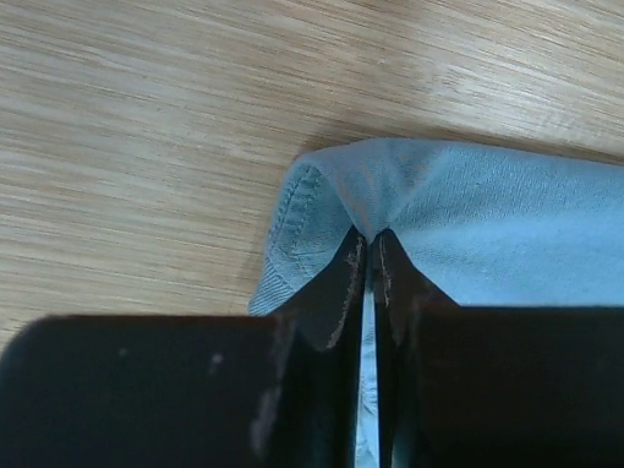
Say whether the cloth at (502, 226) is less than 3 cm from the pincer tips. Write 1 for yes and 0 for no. 0
